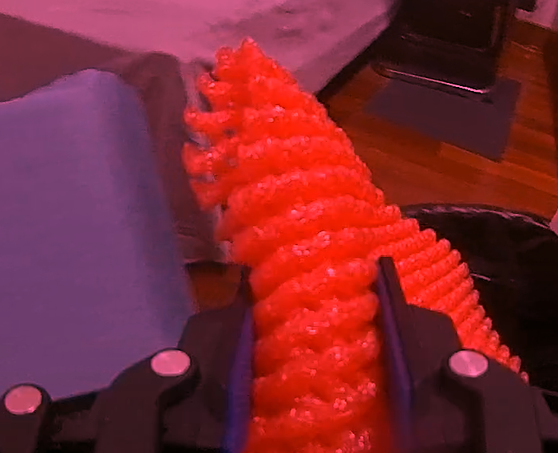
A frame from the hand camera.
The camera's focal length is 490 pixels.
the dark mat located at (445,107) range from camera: 1654 mm.
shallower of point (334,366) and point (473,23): Point (334,366).
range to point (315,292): 96 mm.
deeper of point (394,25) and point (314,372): Point (394,25).
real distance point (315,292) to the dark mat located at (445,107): 1723 mm.
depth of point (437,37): 2078 mm.
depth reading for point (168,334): 295 mm.
